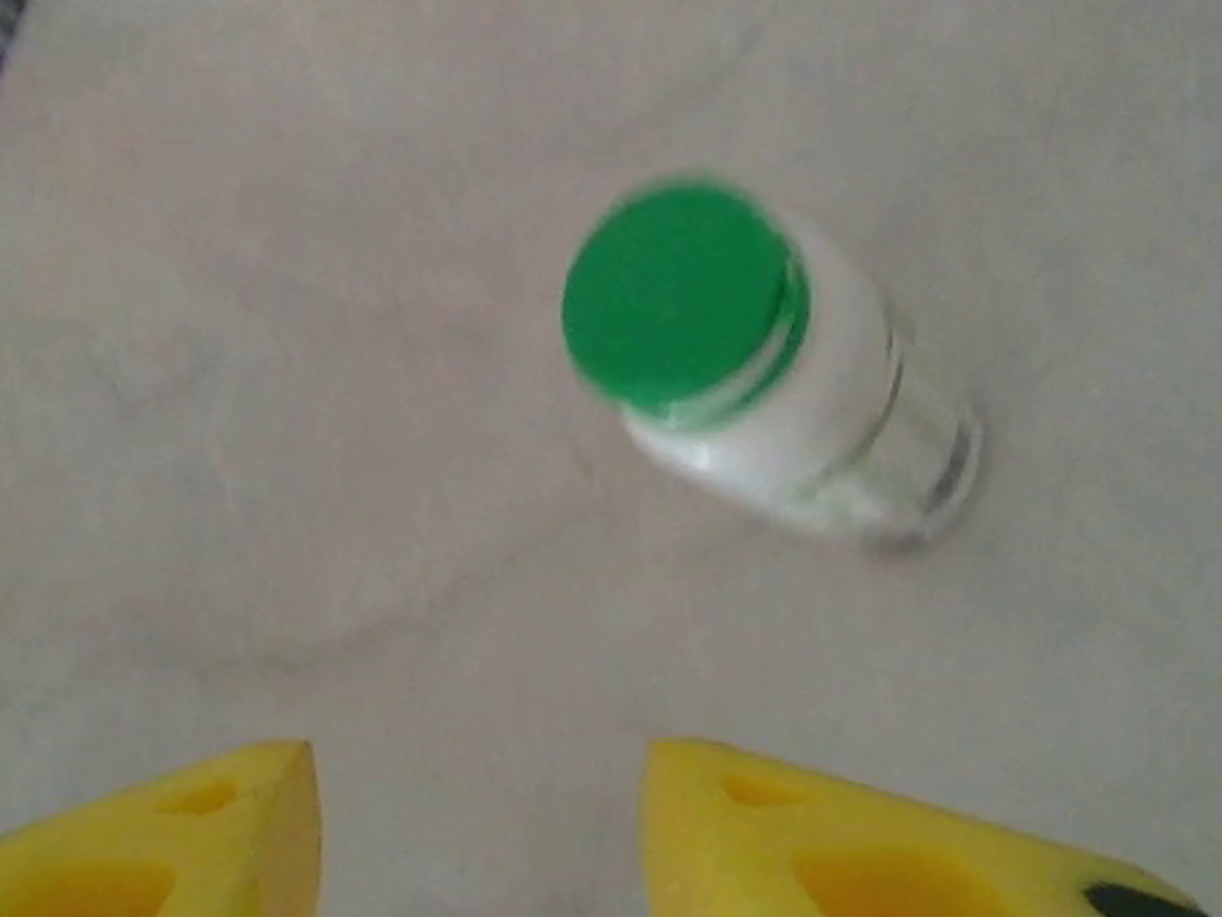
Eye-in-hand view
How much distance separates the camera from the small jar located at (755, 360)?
~16.5 cm.

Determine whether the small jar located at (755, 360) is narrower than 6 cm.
Yes.

